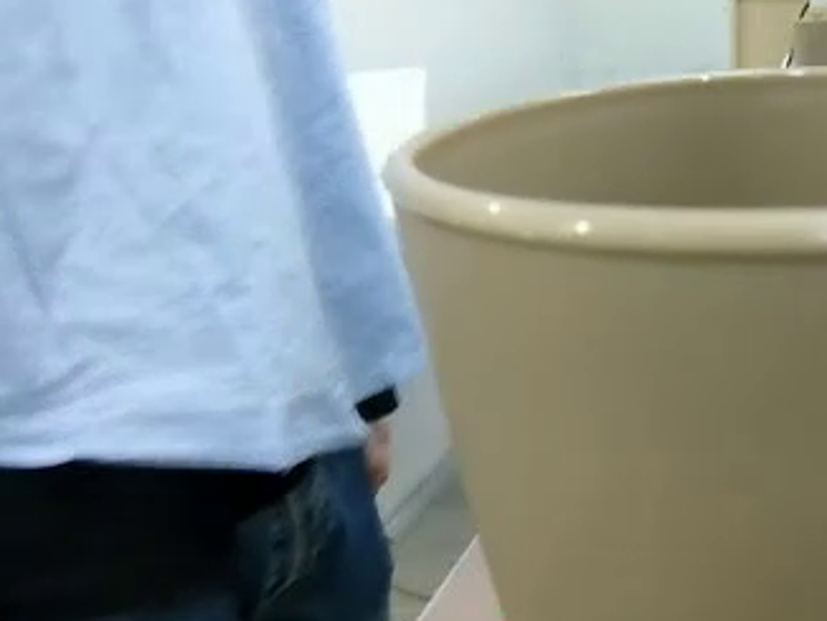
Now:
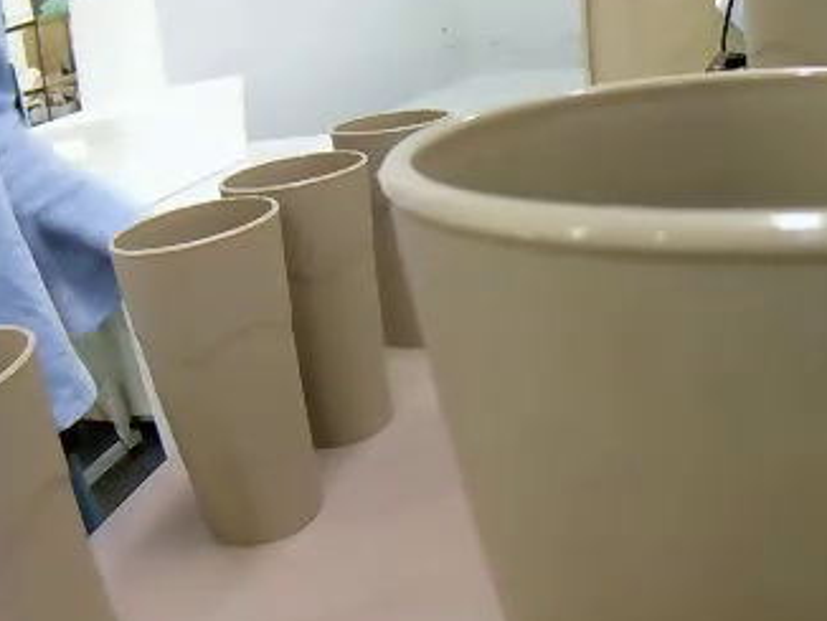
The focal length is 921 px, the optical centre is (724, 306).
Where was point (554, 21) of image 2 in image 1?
[671, 52]
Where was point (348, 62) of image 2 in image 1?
[481, 75]
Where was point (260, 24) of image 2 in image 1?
[405, 27]
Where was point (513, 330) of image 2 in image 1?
on the gripper
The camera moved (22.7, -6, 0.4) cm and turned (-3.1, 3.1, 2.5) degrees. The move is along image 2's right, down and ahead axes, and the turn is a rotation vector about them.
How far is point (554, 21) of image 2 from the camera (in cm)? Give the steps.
In image 1: (671, 52)
Lens distortion: too large to triangulate
Depth by eye ≈ 352.0 cm
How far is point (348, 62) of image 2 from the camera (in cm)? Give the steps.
In image 1: (481, 75)
Lens distortion: too large to triangulate
Depth by eye ≈ 253.5 cm
